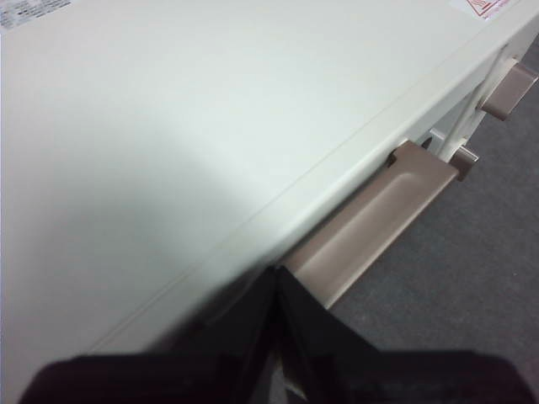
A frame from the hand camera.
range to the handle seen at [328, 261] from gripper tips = 1.1 in
